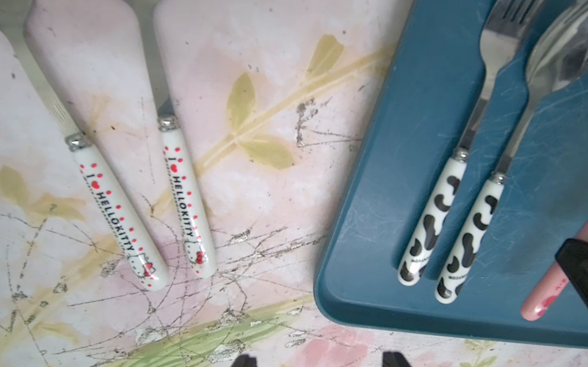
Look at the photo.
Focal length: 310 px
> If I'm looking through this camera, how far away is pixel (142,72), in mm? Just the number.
147
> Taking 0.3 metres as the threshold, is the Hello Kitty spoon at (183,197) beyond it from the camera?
Nope.
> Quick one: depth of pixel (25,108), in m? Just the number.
0.149
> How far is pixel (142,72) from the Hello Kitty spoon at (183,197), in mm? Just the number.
56
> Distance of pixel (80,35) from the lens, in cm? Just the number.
14.0
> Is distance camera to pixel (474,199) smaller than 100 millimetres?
Nope.
